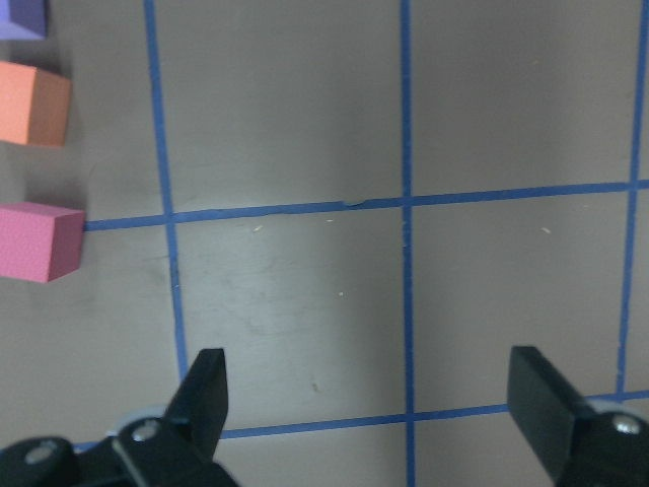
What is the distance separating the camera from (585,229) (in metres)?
0.505

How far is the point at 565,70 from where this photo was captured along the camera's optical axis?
476mm

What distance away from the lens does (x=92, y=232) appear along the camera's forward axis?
0.475 metres

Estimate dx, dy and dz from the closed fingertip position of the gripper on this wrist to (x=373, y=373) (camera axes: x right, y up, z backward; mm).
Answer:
(33, -105, -359)

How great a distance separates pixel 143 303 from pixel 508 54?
1.468 ft

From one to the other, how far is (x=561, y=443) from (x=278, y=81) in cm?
42.0

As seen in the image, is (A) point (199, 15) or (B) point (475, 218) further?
(B) point (475, 218)

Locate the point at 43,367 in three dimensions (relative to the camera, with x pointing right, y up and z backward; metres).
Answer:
(-0.303, -0.132, -0.494)

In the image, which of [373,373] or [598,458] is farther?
[373,373]

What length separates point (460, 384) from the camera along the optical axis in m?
0.526

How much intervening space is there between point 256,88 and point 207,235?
6.06 inches

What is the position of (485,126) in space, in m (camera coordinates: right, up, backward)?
(0.155, 0.117, -0.481)

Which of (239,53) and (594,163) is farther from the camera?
(594,163)

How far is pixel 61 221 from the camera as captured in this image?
43.0 centimetres

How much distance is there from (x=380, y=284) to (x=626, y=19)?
0.362 metres

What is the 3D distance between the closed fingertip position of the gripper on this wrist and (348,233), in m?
0.335

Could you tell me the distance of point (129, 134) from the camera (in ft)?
1.513

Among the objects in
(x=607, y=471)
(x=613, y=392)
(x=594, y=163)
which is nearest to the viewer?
(x=607, y=471)

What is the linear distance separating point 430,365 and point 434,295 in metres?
0.079

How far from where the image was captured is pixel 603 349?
0.529 meters

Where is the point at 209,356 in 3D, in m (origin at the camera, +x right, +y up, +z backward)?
(-0.035, -0.032, -0.134)

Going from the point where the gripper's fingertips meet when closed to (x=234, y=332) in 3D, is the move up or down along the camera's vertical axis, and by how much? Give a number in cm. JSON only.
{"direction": "down", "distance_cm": 5.7}

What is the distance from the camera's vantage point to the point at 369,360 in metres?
0.515

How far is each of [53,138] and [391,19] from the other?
0.339 m

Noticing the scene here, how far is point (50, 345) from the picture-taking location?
19.32 inches

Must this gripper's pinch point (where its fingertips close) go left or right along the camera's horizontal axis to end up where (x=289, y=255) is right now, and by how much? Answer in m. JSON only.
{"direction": "left", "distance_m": 0.056}

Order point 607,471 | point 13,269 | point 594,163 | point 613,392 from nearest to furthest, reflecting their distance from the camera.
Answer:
point 607,471, point 13,269, point 594,163, point 613,392
